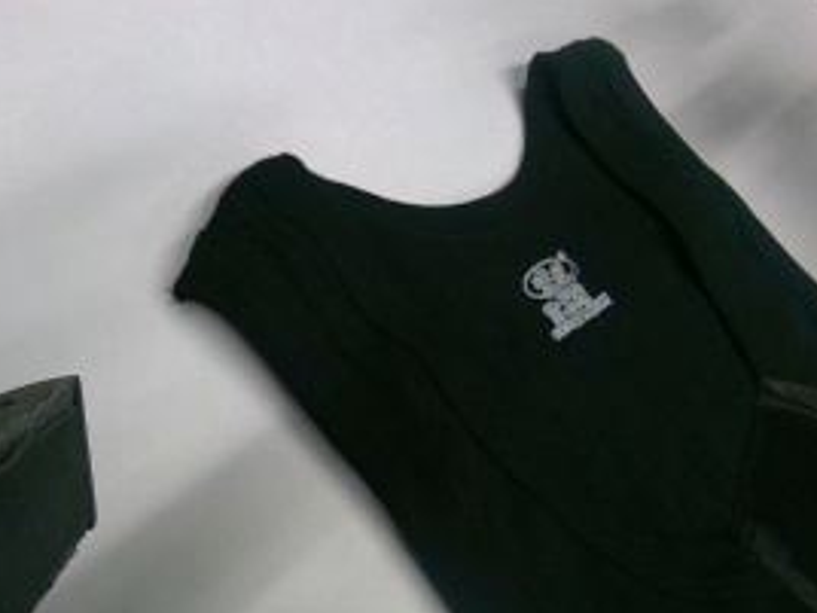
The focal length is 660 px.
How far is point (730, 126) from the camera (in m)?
0.289
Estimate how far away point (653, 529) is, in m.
0.181
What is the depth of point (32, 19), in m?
0.178
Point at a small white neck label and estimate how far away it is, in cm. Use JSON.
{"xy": [565, 297], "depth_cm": 20.5}
